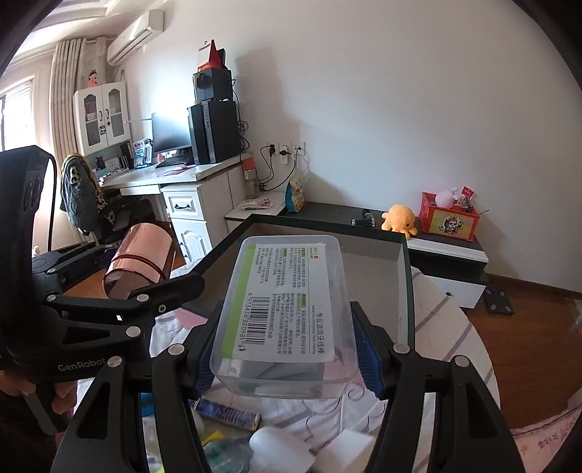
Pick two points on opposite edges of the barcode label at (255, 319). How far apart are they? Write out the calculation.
Physical span: about 1.0 cm
Opposite edges: (244, 318), (268, 321)
Span in pixels = sqrt((268 - 244)^2 + (321 - 318)^2) = 24 px
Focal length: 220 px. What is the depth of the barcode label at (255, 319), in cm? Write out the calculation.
Distance = focal length * physical span / span in pixels = 220 * 1.0 / 24 = 9.2 cm
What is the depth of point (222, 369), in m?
0.076
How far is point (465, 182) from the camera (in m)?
0.977
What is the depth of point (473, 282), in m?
0.863
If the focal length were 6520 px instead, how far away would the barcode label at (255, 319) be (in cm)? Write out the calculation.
Distance = focal length * physical span / span in pixels = 6520 * 1.0 / 24 = 271.7 cm
